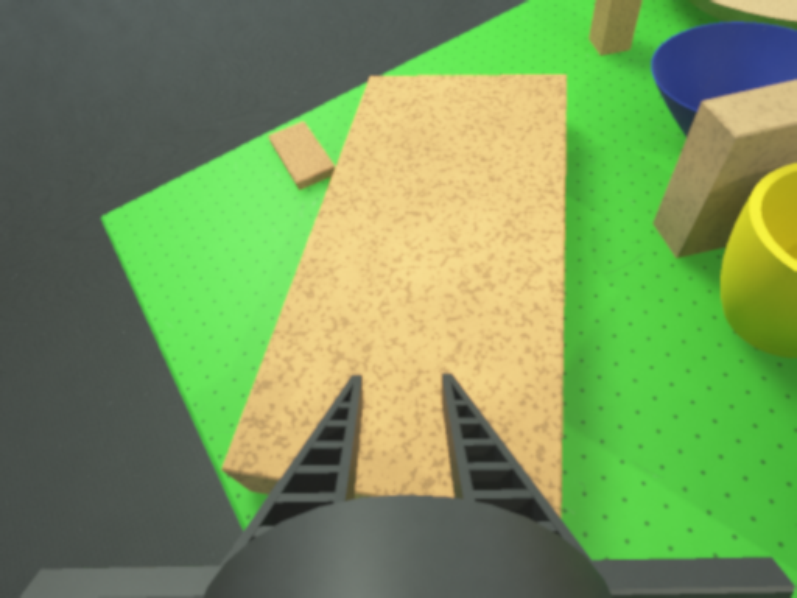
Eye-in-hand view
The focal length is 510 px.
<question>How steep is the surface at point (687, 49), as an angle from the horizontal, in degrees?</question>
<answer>57</answer>
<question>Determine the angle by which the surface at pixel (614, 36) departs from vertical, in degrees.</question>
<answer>0</answer>
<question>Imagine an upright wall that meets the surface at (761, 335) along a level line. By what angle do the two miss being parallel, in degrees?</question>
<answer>18</answer>
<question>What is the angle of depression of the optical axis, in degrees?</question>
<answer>54</answer>
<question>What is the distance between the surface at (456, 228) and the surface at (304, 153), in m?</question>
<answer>0.132</answer>
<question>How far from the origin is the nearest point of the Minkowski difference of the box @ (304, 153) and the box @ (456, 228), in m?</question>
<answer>0.013</answer>
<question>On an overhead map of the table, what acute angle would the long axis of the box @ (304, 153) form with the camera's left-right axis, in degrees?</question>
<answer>63</answer>
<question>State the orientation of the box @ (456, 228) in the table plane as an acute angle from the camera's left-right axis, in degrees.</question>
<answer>79</answer>
